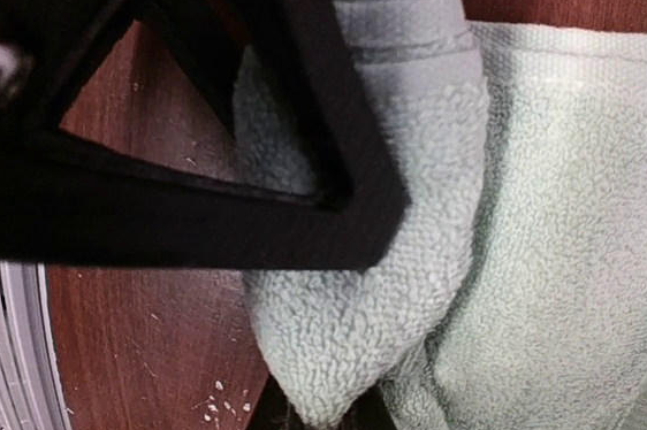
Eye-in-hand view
[request] Camera view: the pale mint-green towel at (554, 343) left or right of the gripper?
[reply] right
[request] What's the depth to the pale mint-green towel at (554, 343)?
[reply] ~7.1 centimeters
